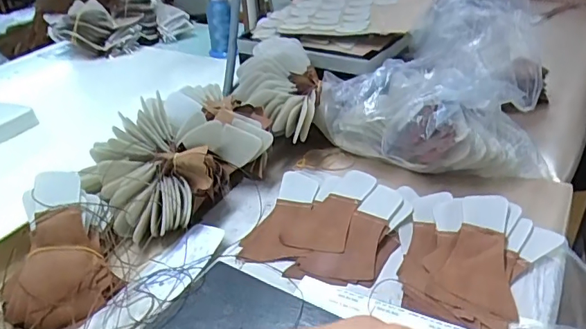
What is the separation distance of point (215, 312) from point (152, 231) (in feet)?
0.512

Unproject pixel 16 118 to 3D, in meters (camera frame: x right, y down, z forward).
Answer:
(-0.423, -0.071, 0.740)

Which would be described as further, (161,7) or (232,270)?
(161,7)

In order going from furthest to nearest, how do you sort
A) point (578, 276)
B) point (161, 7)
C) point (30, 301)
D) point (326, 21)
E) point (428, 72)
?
point (161, 7)
point (326, 21)
point (428, 72)
point (578, 276)
point (30, 301)

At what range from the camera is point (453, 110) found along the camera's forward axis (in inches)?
22.78

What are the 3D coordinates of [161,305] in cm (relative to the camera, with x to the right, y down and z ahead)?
(-13.3, 14.2, 48.7)

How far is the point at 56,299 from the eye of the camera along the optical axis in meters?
0.475

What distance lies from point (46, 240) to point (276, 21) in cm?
50.6

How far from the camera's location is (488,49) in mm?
621

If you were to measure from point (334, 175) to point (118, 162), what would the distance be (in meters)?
0.273

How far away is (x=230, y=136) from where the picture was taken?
624 mm

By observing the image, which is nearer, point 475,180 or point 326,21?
point 475,180

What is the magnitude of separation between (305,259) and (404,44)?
38.7 centimetres

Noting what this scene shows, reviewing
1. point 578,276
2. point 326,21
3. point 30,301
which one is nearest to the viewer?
point 30,301

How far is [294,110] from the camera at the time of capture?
657mm

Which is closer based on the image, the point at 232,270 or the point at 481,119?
the point at 232,270

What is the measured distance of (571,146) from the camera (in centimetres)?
69.3

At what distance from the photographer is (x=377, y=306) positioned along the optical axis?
46.2 centimetres

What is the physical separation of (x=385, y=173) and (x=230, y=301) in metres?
0.305

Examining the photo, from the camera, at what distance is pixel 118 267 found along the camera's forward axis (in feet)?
1.676

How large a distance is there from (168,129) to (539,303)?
17.79 inches

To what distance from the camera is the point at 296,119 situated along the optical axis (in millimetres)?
667

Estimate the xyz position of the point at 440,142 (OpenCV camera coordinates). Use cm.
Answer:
(17.5, -2.6, 57.5)
